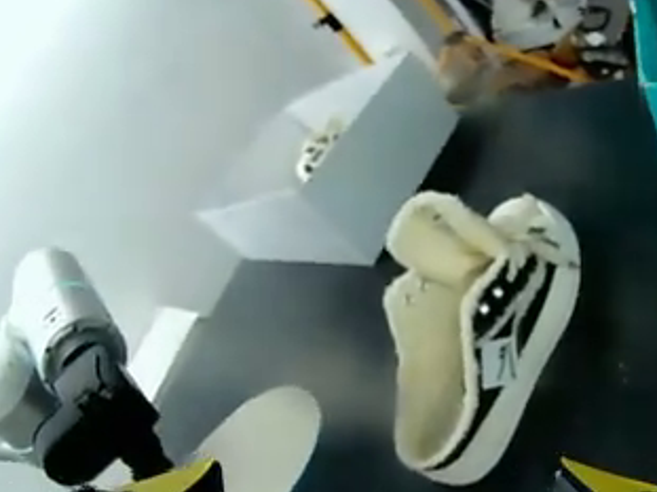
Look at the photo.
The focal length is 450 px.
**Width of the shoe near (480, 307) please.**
13.1 centimeters

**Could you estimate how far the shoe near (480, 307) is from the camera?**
29.4 centimeters

